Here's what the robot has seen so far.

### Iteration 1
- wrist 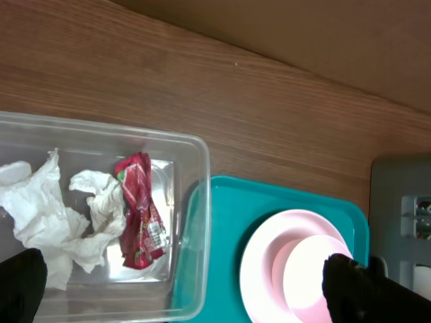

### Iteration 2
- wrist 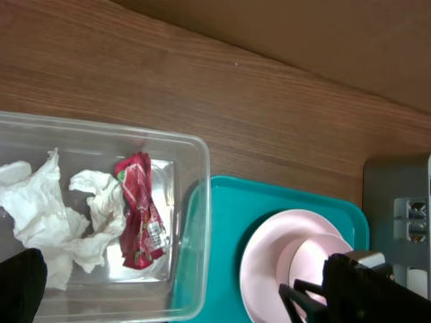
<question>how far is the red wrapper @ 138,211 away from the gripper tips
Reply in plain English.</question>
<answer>About 263 millimetres.</answer>
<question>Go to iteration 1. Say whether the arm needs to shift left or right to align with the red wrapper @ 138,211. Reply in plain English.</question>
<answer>Left, judging by the image.</answer>
